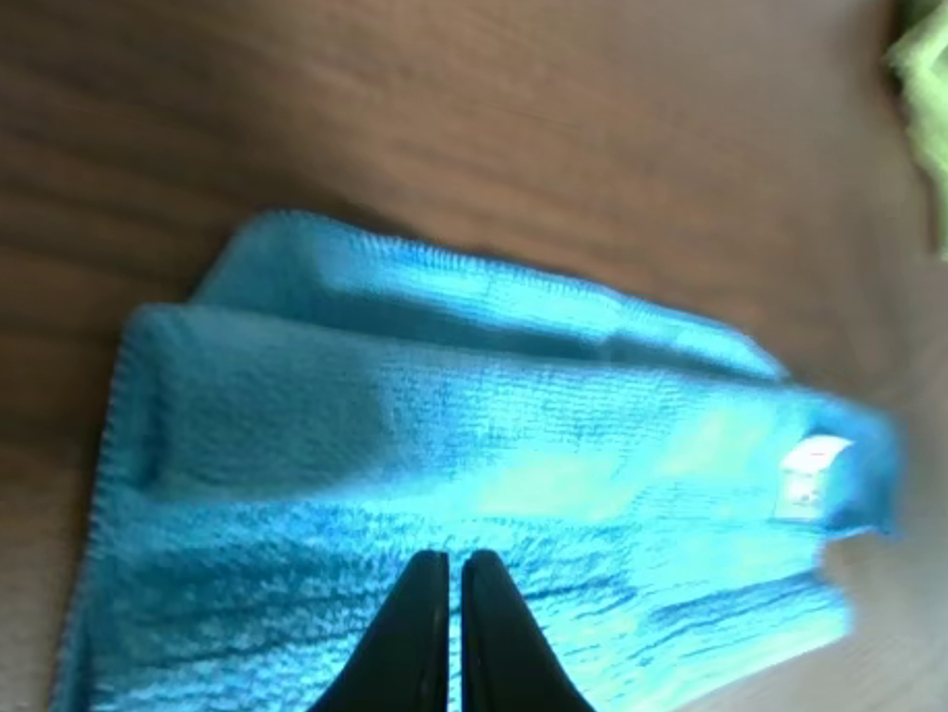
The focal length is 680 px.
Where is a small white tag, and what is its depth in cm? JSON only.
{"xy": [810, 458], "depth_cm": 27.7}
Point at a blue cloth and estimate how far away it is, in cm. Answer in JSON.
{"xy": [396, 396], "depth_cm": 13.4}
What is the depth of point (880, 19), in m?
0.406
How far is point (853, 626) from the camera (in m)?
0.351
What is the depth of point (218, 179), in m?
0.142
